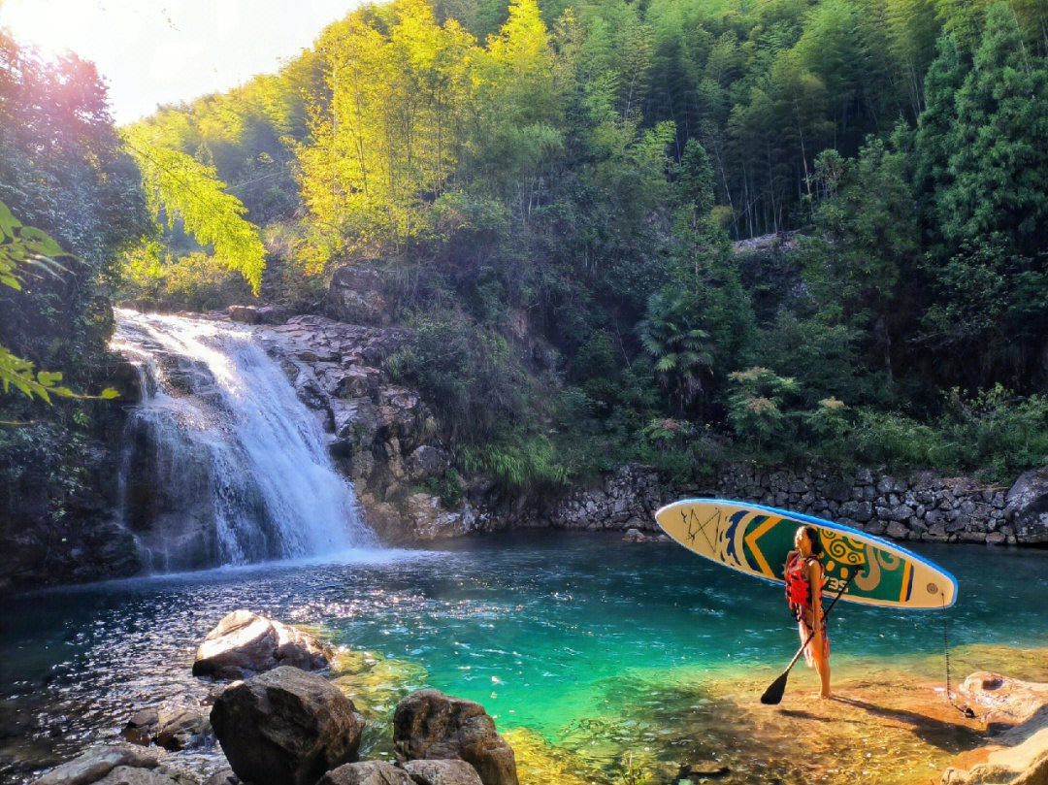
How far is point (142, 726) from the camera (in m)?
4.941
